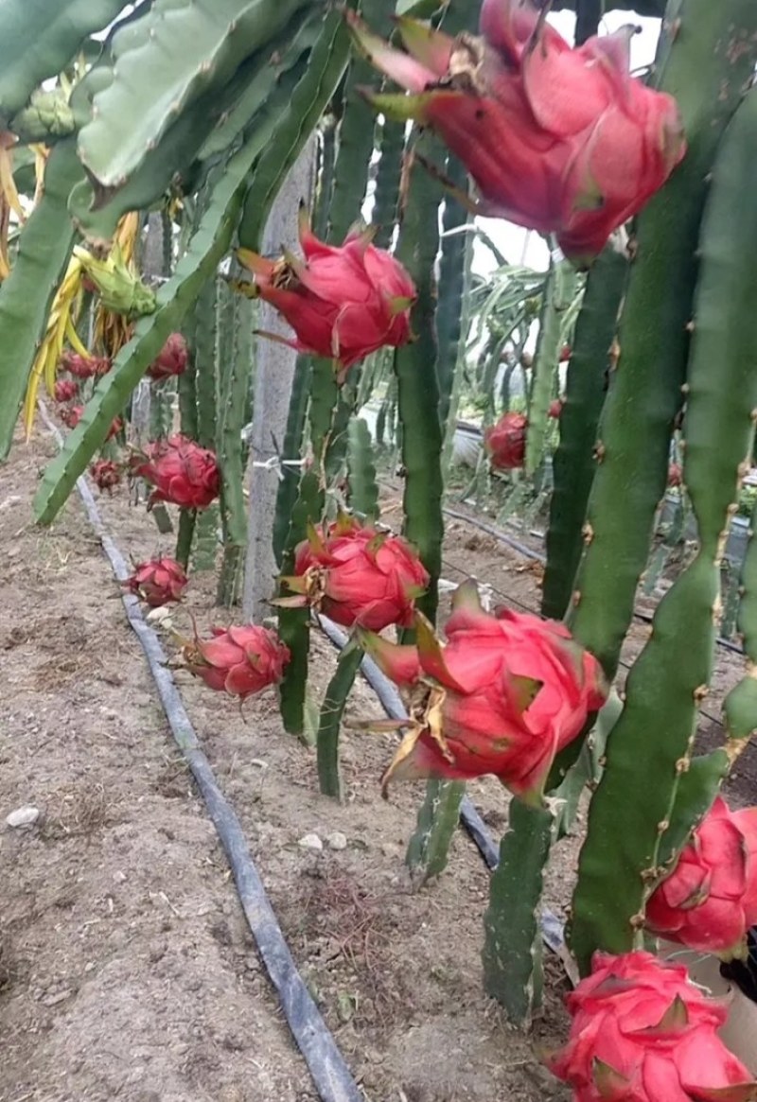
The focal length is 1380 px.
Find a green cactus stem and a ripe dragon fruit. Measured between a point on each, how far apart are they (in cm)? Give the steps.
Green cactus stem: at (421, 375), depth ≈ 112.2 cm
Ripe dragon fruit: at (488, 695), depth ≈ 84.6 cm
Gap across the image ≈ 23.3 cm
Depth gap = 112.2 - 84.6 = 27.6 cm
Straight-line distance = sqrt(gap across the image^2 + depth gap^2) = sqrt(23.3^2 + 27.6^2) = 36.1 cm
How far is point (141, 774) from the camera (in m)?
1.576
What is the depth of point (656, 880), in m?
0.935
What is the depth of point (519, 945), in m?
1.124
